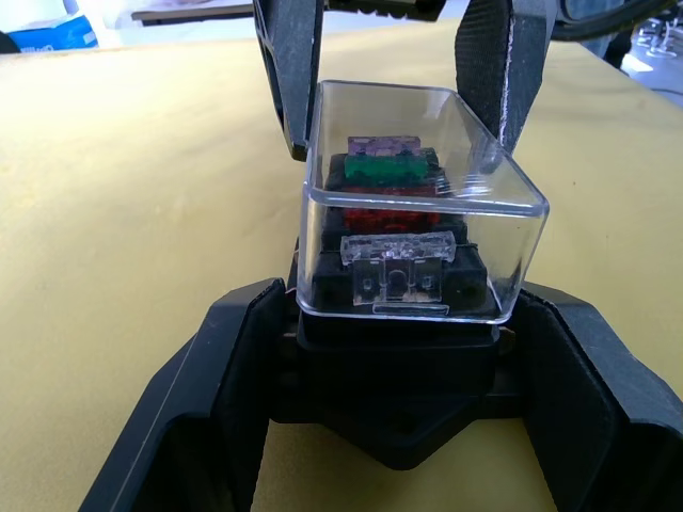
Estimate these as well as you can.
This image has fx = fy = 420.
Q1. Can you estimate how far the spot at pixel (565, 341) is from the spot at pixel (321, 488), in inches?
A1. Estimated: 2.1 inches.

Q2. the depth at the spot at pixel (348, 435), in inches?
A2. Roughly 3.0 inches.

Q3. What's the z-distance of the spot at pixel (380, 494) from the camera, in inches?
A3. The depth is 3.3 inches.

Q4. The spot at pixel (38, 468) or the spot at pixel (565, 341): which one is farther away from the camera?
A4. I think the spot at pixel (38, 468).

